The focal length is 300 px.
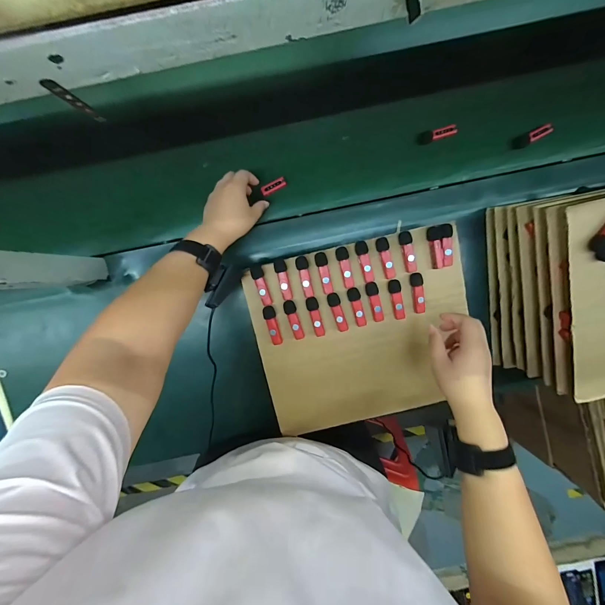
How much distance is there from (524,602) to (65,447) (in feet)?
1.467

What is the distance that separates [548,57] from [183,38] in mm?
853

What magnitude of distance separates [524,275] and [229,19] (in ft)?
1.809

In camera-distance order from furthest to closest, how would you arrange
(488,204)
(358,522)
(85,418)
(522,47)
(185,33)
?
(522,47) > (488,204) > (358,522) > (85,418) > (185,33)

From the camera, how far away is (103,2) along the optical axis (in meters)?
0.095

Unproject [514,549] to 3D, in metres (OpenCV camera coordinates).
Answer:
(0.227, 0.265, 0.319)

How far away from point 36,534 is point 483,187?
27.19 inches

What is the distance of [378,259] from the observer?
0.471 meters

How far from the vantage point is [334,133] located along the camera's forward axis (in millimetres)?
524

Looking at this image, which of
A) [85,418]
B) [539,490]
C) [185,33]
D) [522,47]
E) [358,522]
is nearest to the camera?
[185,33]

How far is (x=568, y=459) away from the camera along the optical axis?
76.5 centimetres

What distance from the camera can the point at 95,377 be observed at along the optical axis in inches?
10.28

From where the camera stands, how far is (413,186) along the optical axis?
0.544 metres

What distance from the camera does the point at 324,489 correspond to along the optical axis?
1.065 feet

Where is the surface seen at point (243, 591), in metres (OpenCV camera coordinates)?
(-0.037, 0.182, 0.188)

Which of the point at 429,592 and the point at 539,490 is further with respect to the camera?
the point at 539,490

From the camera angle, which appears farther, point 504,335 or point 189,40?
point 504,335

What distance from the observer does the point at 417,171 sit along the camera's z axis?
0.536 meters

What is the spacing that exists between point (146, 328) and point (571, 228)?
558mm

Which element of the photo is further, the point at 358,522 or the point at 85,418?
the point at 358,522

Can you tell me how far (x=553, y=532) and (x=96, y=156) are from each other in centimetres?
215.4

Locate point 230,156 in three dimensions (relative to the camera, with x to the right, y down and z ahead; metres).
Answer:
(-0.128, -0.260, 0.529)

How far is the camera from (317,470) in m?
0.368
